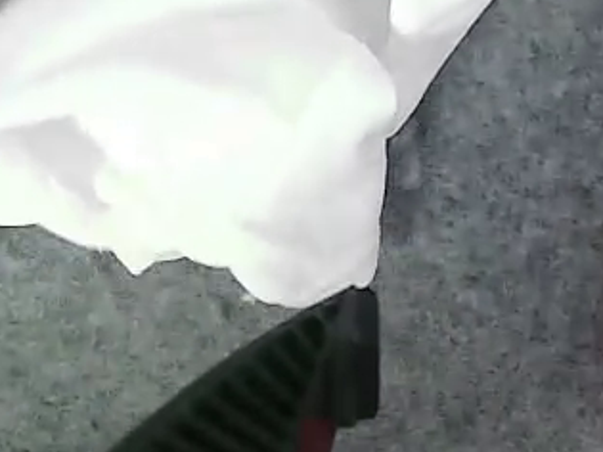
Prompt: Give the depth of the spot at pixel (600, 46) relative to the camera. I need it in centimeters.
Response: The depth is 21.3 cm.

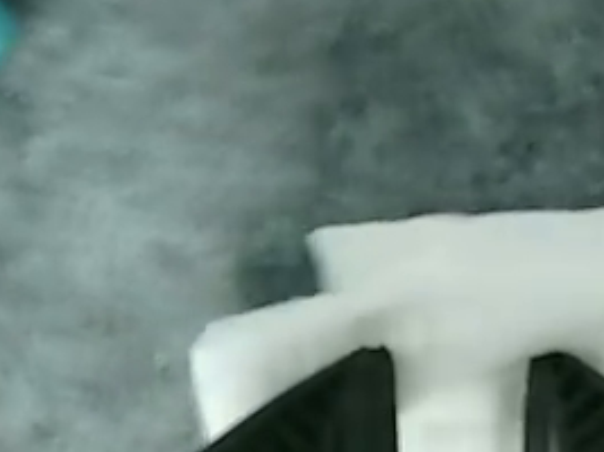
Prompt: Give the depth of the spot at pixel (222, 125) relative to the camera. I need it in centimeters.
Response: The depth is 13.1 cm.

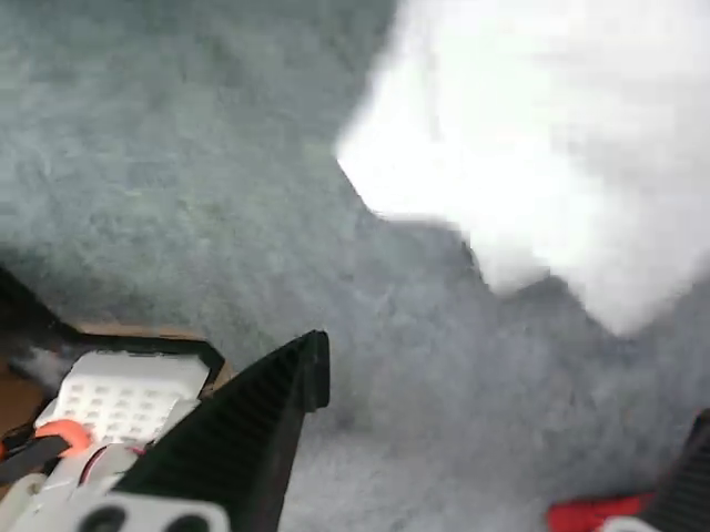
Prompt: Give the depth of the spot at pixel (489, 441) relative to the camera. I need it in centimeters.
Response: The depth is 22.1 cm.

